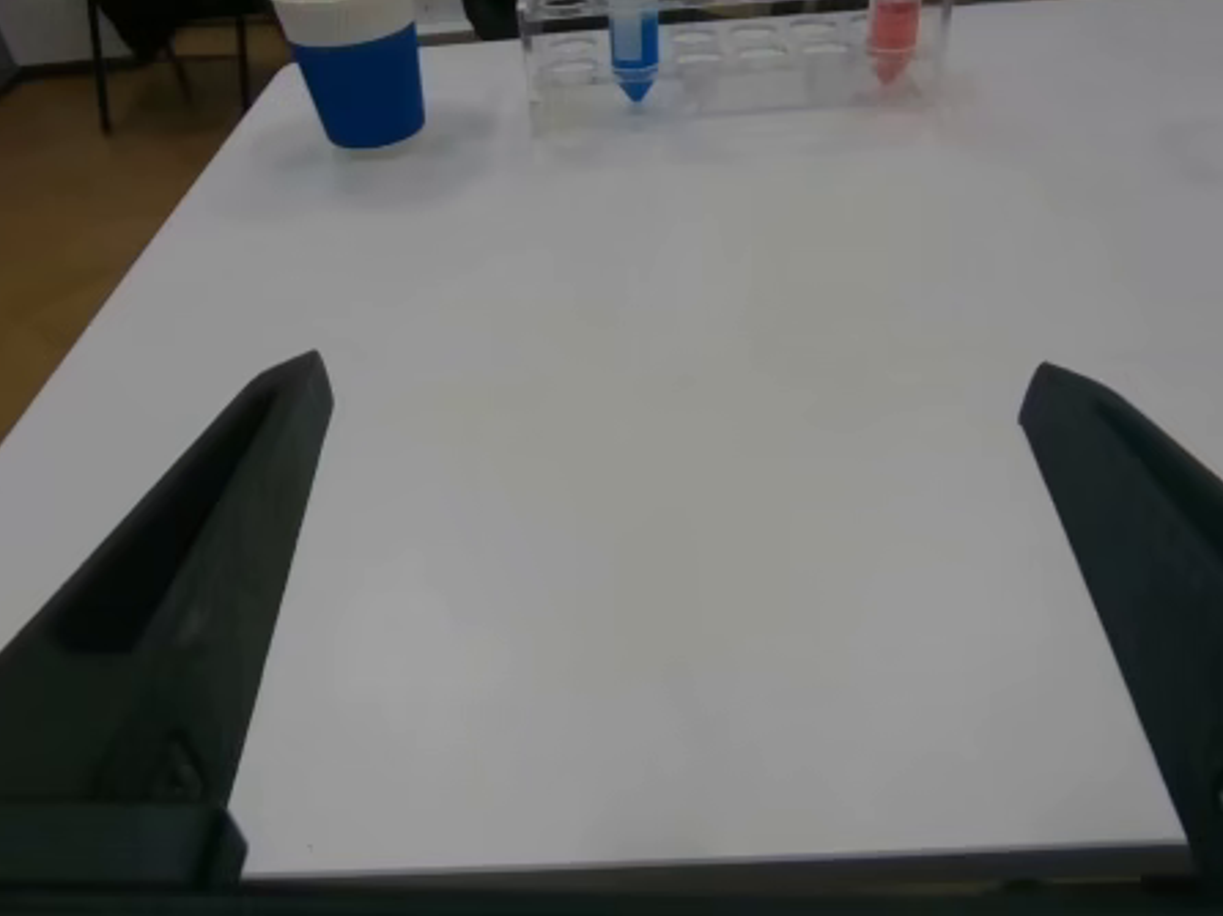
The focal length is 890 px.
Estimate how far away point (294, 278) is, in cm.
42.1
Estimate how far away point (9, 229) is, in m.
2.061
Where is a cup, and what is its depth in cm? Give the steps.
Location: (344, 1)
Endpoints: (294, 59), (414, 49)
Span in pixels = sqrt((414 - 294)^2 + (59 - 49)^2) = 120 px
True span ≈ 6.4 cm
Depth = focal length * true span / span in pixels = 890 * 6.4 / 120 = 47.5 cm
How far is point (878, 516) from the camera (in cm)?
28.9
